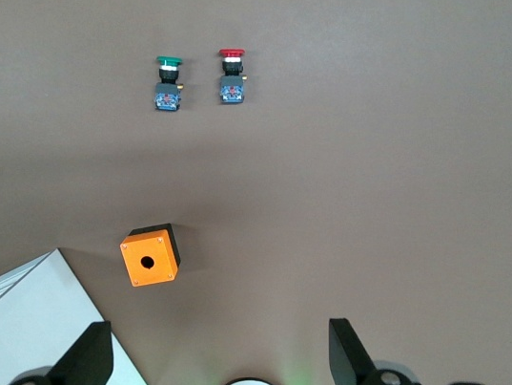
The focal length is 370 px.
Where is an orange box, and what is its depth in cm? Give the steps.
Location: (149, 249)
Edge pixels: (124, 262), (176, 249)
Size in the image = sqrt((176 - 124)^2 + (262 - 249)^2) = 54 px
Physical size ≈ 8.5 cm
Depth = focal length * physical size / size in the image = 370 * 8.5 / 54 = 58.2 cm
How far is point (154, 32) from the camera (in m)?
0.556
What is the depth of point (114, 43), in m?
0.561
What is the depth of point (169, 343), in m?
0.709
